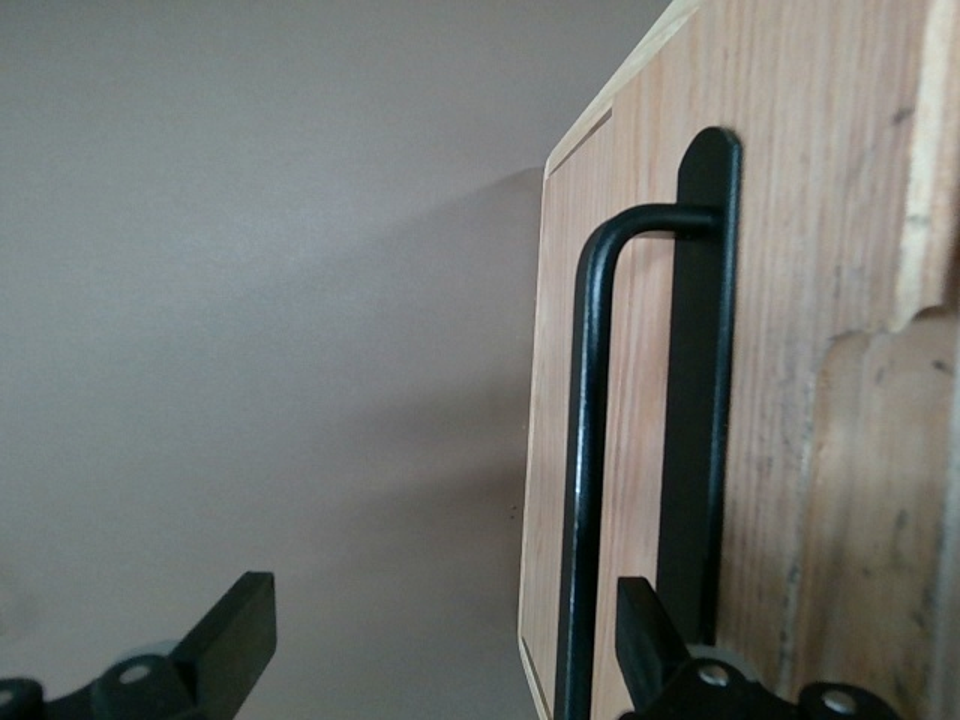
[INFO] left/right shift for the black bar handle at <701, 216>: Right: 2.7in
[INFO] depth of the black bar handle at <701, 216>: 5.9in
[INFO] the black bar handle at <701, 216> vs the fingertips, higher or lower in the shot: Higher
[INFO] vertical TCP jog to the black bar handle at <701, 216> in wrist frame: Up: 3.6in
